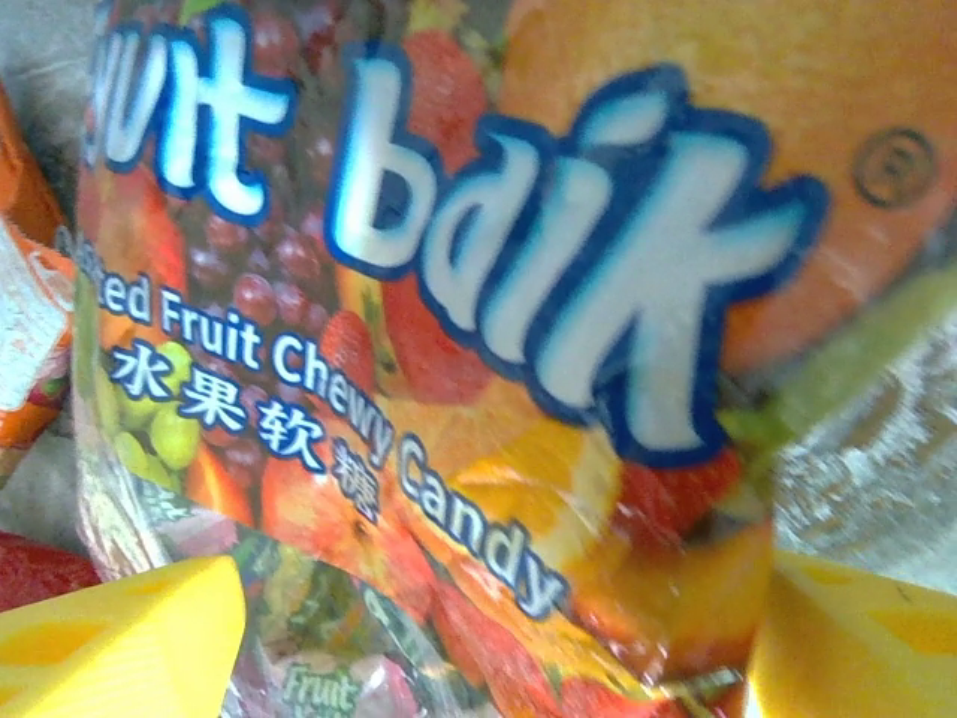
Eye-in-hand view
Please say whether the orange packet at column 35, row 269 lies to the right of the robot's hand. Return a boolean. False
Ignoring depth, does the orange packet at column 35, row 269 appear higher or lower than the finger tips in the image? Higher.
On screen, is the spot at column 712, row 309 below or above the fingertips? Above.
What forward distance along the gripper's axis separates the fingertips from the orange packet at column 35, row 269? ~13.3 cm.
